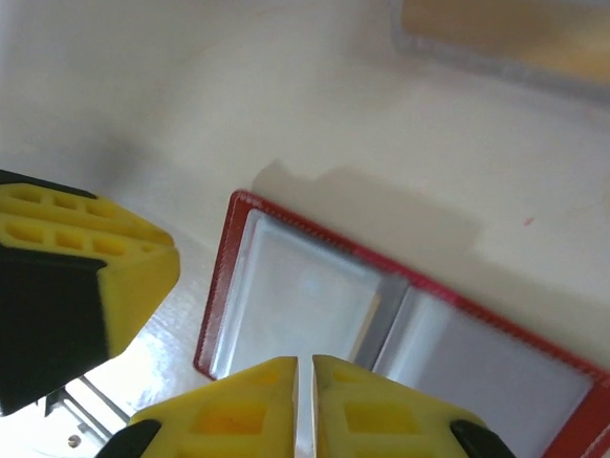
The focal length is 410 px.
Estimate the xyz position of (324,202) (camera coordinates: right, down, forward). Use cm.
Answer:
(0.8, -1.0, 16.3)

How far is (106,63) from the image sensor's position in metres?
0.204

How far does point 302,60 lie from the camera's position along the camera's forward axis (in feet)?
0.504

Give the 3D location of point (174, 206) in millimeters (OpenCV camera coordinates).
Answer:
(-65, -11, 204)

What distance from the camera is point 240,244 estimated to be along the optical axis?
18.2 centimetres

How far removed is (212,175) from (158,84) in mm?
50

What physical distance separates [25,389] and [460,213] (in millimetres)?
148

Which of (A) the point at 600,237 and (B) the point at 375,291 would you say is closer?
(A) the point at 600,237

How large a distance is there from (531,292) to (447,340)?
0.106ft

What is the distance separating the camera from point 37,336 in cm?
11.7

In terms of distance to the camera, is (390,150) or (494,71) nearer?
(494,71)

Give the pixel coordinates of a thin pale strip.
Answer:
(304, 423)

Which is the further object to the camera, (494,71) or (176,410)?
(494,71)

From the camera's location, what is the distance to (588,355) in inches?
5.14

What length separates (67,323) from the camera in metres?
0.120

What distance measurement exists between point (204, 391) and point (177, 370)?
0.580 ft

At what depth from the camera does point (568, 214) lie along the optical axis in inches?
4.89

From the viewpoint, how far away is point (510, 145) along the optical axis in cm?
12.8
